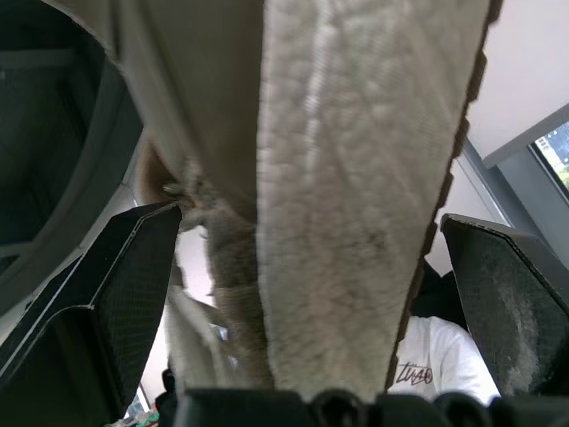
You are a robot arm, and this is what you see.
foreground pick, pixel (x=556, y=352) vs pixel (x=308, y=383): pixel (x=556, y=352)
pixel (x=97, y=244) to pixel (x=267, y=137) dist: 4 centimetres
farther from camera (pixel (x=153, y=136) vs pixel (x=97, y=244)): pixel (x=153, y=136)
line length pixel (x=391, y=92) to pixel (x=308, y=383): 7 centimetres
